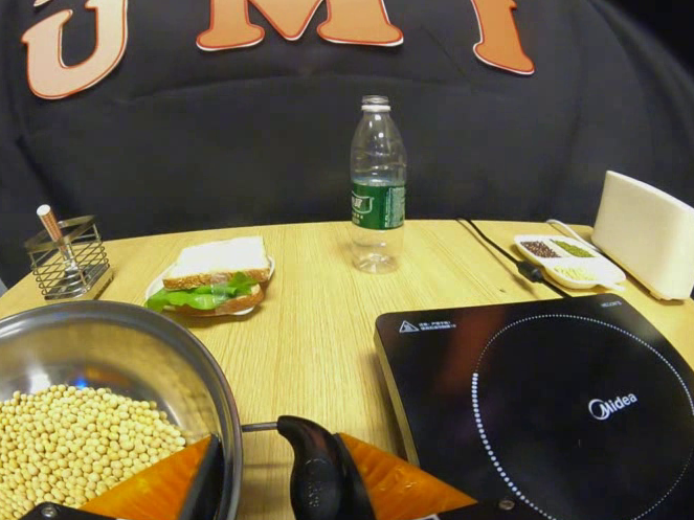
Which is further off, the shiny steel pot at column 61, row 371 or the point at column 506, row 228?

point at column 506, row 228

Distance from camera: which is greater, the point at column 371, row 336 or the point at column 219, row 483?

point at column 371, row 336

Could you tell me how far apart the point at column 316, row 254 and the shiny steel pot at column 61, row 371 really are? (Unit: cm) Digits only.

35.9

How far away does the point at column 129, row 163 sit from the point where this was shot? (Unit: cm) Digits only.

49.2

